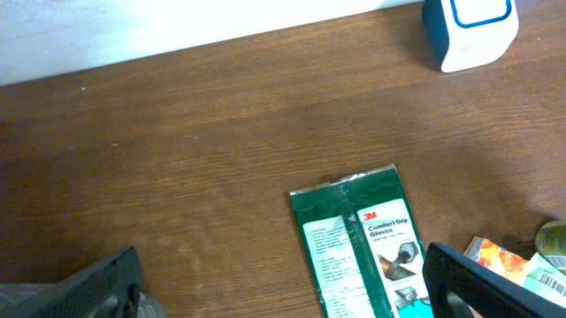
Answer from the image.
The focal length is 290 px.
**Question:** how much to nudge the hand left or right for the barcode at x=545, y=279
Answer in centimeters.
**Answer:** 27.9 right

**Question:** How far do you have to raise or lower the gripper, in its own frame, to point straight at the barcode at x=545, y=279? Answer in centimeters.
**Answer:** 17.6 down

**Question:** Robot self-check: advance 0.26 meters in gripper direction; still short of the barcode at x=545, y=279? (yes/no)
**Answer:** no

